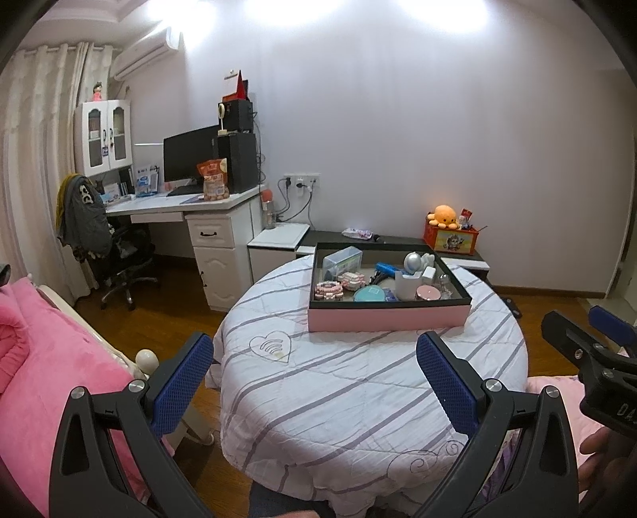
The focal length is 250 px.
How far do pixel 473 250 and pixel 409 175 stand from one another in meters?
0.637

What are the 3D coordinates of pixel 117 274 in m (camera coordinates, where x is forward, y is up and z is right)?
(1.421, -0.095, -1.474)

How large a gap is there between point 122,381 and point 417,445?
594mm

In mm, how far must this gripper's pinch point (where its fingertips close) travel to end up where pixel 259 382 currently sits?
218

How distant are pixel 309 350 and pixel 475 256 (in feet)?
4.687

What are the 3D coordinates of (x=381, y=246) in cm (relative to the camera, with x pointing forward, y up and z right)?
(56.5, 3.6, 16.1)

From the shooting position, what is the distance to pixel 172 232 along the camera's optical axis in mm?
2007

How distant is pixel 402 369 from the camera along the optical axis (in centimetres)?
30.5

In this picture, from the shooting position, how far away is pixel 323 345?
357 millimetres

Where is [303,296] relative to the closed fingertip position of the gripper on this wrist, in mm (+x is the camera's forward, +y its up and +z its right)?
(343, -32, -18)

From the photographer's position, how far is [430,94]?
45.47 inches

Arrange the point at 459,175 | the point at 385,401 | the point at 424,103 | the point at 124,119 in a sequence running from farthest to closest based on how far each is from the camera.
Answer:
the point at 124,119, the point at 459,175, the point at 424,103, the point at 385,401

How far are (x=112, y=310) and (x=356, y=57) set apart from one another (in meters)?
2.529

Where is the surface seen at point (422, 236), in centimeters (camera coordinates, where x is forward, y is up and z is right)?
(157.9, 17.5, 75.7)

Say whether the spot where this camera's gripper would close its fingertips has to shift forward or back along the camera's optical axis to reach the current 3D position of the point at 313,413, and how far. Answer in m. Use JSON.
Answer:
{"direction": "forward", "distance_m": 0.121}

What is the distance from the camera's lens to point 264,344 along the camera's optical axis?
14.04 inches

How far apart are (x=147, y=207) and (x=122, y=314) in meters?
0.838

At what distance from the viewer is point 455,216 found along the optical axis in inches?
50.52

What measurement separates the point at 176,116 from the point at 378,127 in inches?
62.08

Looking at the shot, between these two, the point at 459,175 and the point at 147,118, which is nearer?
the point at 459,175

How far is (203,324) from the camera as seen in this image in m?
1.408

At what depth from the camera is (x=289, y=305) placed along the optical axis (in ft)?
1.469

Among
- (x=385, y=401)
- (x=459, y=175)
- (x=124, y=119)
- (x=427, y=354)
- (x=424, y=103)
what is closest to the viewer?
(x=427, y=354)

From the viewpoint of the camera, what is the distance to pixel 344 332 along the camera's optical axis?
0.383 meters

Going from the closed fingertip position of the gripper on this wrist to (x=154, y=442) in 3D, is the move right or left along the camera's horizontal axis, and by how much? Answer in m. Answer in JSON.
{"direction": "left", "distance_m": 0.041}

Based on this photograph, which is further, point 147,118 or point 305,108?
point 147,118

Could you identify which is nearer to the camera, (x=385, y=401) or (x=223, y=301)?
(x=385, y=401)
